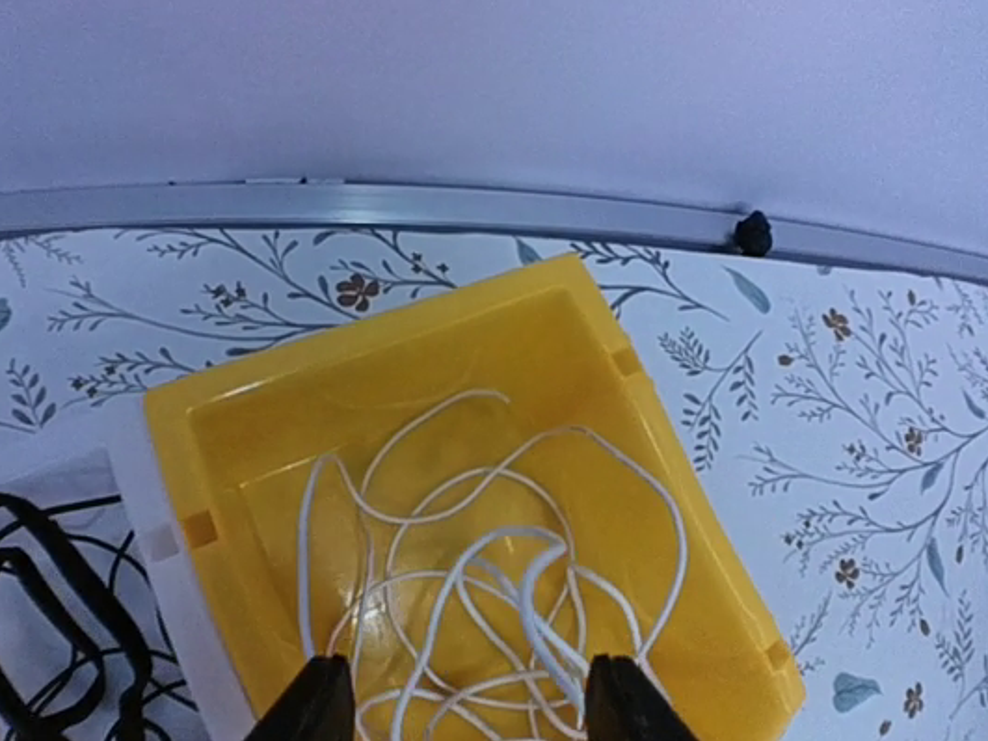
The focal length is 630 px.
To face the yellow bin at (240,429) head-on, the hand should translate six centimetres left and one centimetre up.
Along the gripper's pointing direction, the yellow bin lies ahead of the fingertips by six centimetres.
